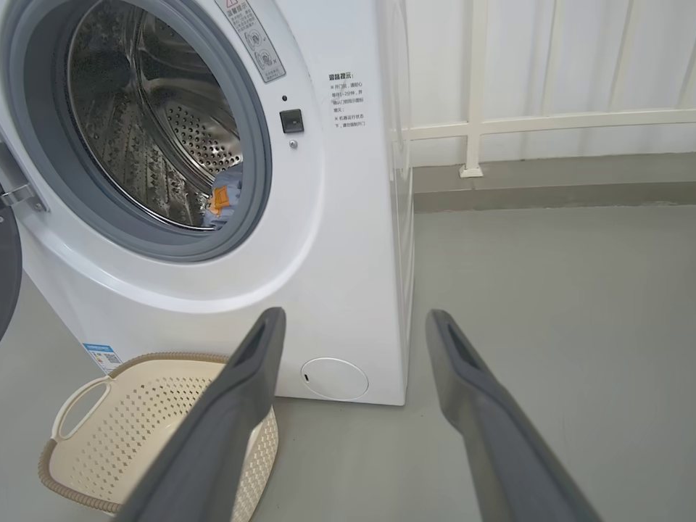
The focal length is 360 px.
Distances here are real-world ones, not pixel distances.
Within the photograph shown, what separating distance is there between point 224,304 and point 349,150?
28.5 centimetres

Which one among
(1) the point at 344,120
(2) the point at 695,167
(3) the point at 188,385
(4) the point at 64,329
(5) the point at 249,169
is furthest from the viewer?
(2) the point at 695,167

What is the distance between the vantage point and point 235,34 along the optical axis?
30.9cm

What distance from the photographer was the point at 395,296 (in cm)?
41.9

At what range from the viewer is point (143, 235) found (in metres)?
0.473

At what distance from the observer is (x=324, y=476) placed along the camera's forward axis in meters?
0.480

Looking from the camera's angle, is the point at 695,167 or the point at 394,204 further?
the point at 695,167

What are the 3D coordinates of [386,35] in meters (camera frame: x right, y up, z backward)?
(0.032, 0.188, -0.293)

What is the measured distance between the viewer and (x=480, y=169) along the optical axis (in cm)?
106.7

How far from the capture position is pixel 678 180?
0.958 meters

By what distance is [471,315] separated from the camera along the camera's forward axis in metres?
0.704

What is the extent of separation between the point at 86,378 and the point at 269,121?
2.270 feet

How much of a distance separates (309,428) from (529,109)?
1019mm

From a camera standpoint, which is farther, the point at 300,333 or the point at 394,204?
the point at 300,333

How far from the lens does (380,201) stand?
35.6 cm

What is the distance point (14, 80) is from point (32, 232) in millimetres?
200

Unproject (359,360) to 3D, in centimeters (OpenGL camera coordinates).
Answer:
(1.6, -13.8, -49.0)

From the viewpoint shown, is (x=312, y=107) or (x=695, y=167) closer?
(x=312, y=107)

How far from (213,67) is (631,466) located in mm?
658

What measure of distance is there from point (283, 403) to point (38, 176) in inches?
18.66

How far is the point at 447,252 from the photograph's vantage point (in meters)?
0.907

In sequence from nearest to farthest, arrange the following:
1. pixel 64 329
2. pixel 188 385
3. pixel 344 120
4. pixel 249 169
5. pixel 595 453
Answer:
pixel 344 120 → pixel 249 169 → pixel 595 453 → pixel 188 385 → pixel 64 329

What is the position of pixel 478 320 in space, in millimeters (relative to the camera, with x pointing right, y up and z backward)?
(255, -115, -692)
